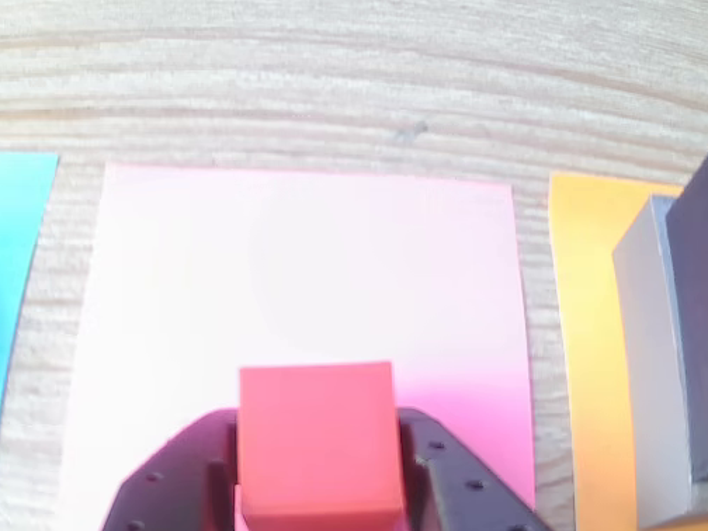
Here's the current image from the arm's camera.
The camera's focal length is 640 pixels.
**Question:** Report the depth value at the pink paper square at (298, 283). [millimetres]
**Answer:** 184

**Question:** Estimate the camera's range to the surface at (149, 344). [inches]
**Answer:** 6.8

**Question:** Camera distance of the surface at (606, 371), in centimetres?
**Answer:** 18.1

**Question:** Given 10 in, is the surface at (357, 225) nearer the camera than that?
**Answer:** yes

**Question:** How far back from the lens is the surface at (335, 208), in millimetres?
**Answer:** 196

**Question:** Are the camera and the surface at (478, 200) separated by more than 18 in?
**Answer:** no

